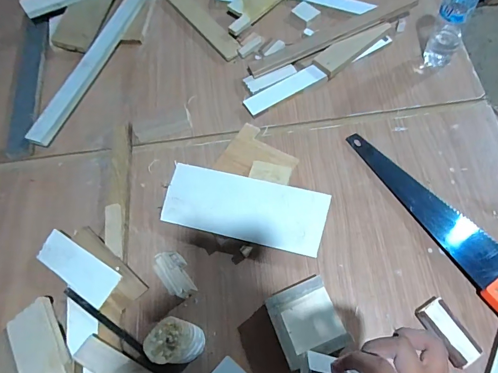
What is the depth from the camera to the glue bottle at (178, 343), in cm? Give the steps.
Edge pixels: (143, 342), (205, 341)
Actual size across the view ≈ 9.9 cm
Size in pixels = √((205 − 143)² + (342 − 341)²) = 62 px
Focal length ≈ 360 px
Depth = focal length × actual size ÷ size in pixels = 360 × 9.9 ÷ 62 = 57.5 cm
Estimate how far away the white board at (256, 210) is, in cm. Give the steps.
Edge pixels: (167, 187), (325, 226)
Actual size across the view ≈ 30.9 cm
Size in pixels = √((325 − 167)² + (226 − 187)²) = 163 px
Depth = focal length × actual size ÷ size in pixels = 360 × 30.9 ÷ 163 = 68.2 cm
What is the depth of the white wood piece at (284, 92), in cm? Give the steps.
Edge pixels: (246, 109), (321, 69)
Actual size across the view ≈ 19.2 cm
Size in pixels = √((321 − 246)² + (109 − 69)²) = 85 px
Depth = focal length × actual size ÷ size in pixels = 360 × 19.2 ÷ 85 = 81.3 cm
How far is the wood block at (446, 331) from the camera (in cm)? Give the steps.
Edge pixels: (425, 302), (472, 363)
Actual size across the view ≈ 13.0 cm
Size in pixels = √((472 − 425)² + (363 − 302)²) = 77 px
Depth = focal length × actual size ÷ size in pixels = 360 × 13.0 ÷ 77 = 60.8 cm
